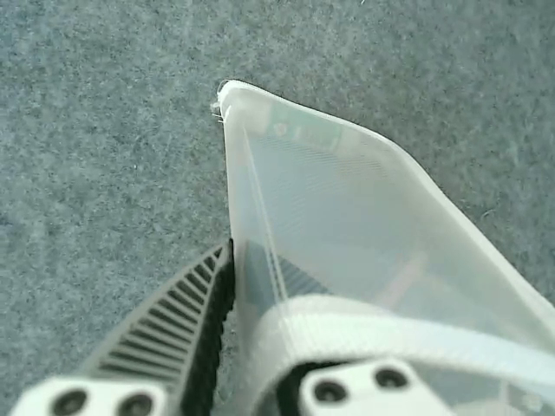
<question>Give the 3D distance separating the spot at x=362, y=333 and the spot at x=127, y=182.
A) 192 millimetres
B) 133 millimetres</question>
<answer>A</answer>
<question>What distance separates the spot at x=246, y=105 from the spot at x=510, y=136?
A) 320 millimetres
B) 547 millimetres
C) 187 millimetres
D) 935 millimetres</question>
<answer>C</answer>
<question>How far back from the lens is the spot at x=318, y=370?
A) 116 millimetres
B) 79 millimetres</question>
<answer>B</answer>
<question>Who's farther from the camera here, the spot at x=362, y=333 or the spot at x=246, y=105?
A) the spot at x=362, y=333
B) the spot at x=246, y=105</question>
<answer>B</answer>
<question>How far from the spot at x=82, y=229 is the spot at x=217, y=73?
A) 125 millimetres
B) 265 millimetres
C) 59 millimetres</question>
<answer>A</answer>
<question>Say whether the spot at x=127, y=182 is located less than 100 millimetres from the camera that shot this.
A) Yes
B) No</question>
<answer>B</answer>
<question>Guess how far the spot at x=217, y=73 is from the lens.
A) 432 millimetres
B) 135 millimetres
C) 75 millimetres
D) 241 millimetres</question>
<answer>D</answer>
